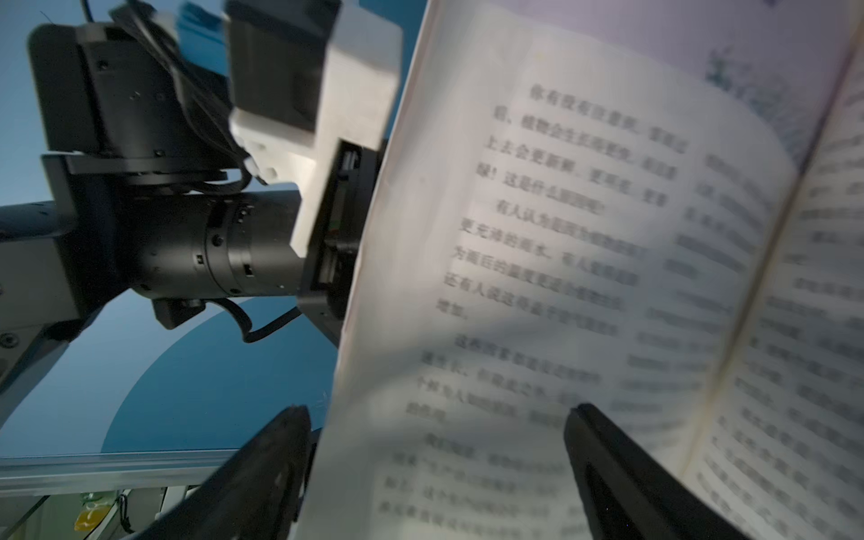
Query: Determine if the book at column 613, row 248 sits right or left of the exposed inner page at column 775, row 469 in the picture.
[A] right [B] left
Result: [B]
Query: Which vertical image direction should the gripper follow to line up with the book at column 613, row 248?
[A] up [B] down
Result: [A]
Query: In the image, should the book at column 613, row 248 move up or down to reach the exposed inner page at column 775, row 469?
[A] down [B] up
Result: [A]
